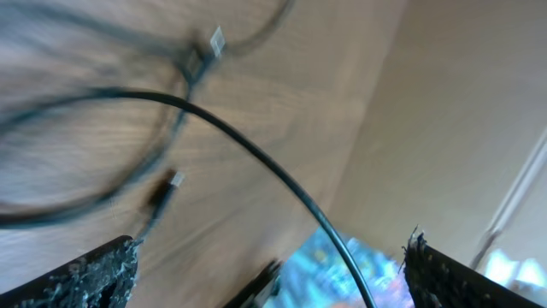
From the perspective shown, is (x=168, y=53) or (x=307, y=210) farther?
(x=307, y=210)

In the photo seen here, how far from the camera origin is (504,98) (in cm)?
70.4

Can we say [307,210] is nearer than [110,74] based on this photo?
No

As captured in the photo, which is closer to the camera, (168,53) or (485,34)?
(168,53)

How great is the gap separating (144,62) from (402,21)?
2.710 ft

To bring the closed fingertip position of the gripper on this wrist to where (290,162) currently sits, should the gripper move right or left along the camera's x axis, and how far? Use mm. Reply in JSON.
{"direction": "right", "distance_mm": 27}

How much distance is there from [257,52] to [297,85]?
115 mm

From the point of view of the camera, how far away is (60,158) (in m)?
0.153

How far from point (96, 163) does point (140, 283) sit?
0.139m

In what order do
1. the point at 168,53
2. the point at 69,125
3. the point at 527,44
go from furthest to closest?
1. the point at 527,44
2. the point at 168,53
3. the point at 69,125

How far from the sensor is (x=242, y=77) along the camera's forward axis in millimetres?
266

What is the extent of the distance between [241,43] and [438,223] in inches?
32.62

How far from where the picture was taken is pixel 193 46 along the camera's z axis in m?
0.203

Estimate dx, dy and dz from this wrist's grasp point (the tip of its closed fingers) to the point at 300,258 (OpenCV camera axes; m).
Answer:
(0.102, 0.373, 0.990)

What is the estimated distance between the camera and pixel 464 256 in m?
0.799

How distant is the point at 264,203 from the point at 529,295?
0.822 m

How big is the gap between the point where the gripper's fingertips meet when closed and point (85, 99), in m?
0.135

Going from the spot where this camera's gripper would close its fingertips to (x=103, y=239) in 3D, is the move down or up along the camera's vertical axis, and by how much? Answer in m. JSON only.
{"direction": "down", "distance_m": 0.027}

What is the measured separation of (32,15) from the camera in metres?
0.121

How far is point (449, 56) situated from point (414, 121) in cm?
19.0

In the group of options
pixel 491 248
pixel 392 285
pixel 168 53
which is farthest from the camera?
pixel 392 285

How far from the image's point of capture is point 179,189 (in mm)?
250

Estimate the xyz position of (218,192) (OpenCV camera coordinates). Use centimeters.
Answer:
(-6.2, 4.2, 30.8)

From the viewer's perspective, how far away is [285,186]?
490 millimetres

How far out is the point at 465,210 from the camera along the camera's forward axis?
0.781 meters

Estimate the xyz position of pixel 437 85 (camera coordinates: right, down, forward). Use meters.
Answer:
(0.454, -0.194, 0.769)

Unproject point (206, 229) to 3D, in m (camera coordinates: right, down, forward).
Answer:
(-0.078, 0.085, 0.316)
